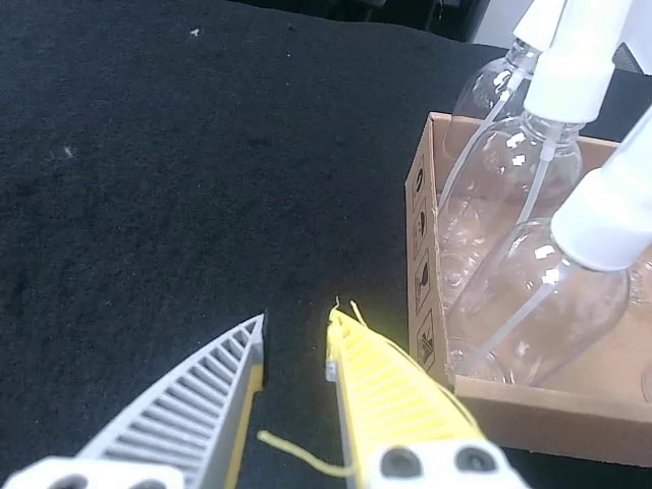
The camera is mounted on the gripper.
- Is it the box at [426, 255] or pixel [146, 240] that's farther from the camera?
- Pixel [146, 240]
- I want to know how far pixel [276, 111] is from the camera. Report lengths in cm. Round it.
- 32cm
- What distance is pixel [158, 425] from the camera at (cm)? Round it.
- 8cm
- Which is the closer of the two, pixel [508, 114] or pixel [256, 17]?
- Pixel [508, 114]
- Of the two, pixel [127, 338] and pixel [463, 59], which is closest to the camera?
- Pixel [127, 338]
- I'm wondering how far the box at [426, 255] is from pixel [158, 425]. Report lengths in cm. Round it.
- 15cm
